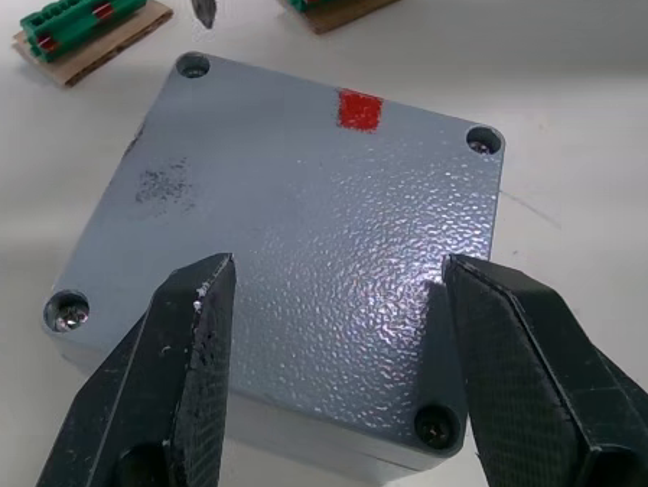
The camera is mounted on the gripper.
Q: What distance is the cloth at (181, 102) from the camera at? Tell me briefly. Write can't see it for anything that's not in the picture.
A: can't see it
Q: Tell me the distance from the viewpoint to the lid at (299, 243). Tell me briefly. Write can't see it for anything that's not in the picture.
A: The lid at (299, 243) is at a depth of 10.8 cm.
